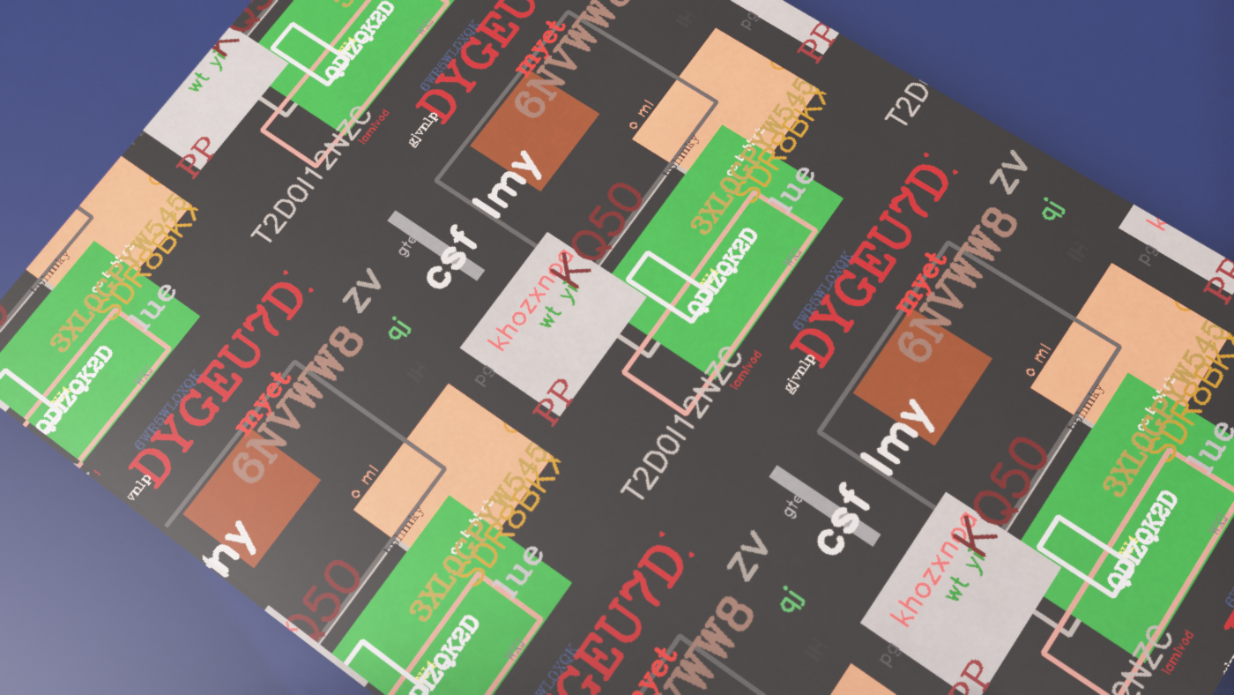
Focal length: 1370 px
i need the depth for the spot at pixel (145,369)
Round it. 8 inches
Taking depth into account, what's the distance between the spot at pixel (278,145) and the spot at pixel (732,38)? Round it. 3 inches
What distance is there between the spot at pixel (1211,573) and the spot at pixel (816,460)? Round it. 2 inches
